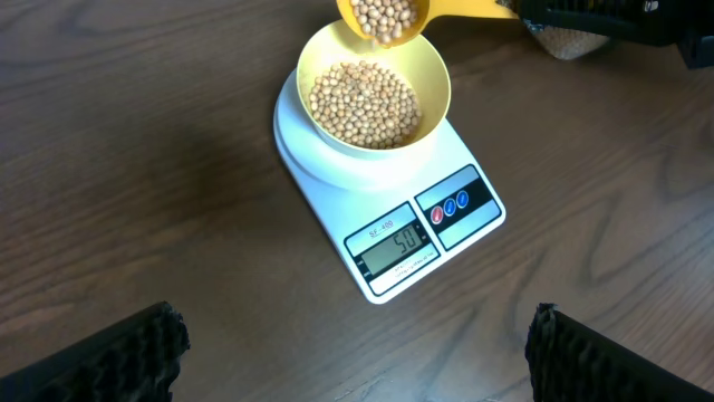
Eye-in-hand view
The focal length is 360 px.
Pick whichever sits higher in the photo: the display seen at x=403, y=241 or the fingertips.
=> The display seen at x=403, y=241.
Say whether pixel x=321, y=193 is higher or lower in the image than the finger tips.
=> Higher.
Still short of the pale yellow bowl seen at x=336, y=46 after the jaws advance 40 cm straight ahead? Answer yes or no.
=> No.
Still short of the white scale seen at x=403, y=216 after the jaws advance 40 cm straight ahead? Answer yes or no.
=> No.
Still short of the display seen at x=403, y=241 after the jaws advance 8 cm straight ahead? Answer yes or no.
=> Yes.
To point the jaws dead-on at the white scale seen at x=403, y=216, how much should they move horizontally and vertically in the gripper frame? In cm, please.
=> 3.7 cm right and 7.7 cm down.
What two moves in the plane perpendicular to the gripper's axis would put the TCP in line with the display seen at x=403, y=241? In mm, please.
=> 37 mm right and 94 mm down.
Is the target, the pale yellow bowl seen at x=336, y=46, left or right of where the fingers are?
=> Left.
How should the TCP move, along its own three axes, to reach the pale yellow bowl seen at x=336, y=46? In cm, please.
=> 2.0 cm left, 5.5 cm up and 25.4 cm forward.
